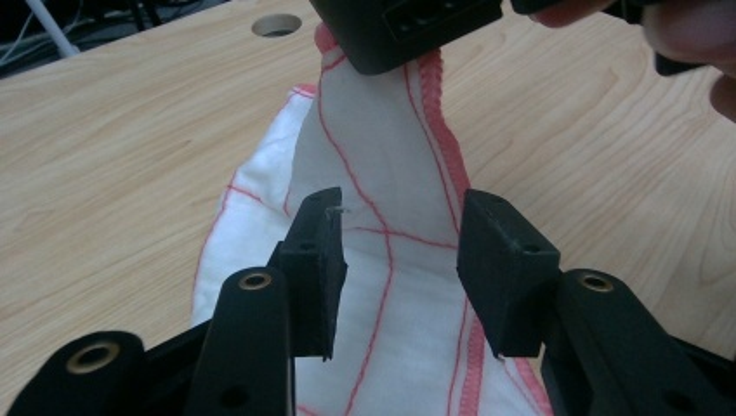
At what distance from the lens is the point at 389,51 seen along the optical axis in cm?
8.8

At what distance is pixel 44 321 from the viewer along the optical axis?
18.6cm

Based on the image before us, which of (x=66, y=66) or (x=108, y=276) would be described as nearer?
(x=108, y=276)

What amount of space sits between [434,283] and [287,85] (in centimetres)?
20.9

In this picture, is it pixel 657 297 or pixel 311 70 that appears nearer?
pixel 657 297

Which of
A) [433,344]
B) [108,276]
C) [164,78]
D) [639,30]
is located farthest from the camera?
[639,30]

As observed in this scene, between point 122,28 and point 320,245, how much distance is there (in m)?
2.038

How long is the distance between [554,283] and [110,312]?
0.205m

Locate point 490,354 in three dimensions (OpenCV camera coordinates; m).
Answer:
(0.055, 0.066, 0.169)

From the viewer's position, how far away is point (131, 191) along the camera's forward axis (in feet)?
0.783

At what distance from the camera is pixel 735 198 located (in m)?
0.221

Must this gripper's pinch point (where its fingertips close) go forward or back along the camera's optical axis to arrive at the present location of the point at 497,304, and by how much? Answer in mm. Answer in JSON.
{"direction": "back", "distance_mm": 32}

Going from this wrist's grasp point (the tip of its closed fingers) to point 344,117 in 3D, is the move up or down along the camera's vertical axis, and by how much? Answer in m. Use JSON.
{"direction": "up", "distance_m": 0.037}

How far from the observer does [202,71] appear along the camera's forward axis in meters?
0.325

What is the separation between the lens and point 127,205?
232 millimetres

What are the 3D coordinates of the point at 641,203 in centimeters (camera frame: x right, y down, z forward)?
(16.2, -0.3, 22.1)

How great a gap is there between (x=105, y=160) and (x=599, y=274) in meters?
0.296

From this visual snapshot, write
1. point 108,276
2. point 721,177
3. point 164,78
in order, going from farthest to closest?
point 164,78 > point 721,177 > point 108,276

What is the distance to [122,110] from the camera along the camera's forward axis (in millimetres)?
294

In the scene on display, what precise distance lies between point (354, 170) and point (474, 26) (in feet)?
0.229

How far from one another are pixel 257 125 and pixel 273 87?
0.048 meters

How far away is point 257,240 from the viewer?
0.653ft

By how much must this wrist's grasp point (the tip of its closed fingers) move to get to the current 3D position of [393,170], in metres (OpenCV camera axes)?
(-0.001, -0.021, 0.021)

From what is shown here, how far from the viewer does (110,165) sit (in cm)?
25.4

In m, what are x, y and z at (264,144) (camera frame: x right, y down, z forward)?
(-0.065, -0.040, 0.236)

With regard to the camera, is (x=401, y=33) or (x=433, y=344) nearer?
(x=401, y=33)

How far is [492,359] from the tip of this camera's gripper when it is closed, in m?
0.093
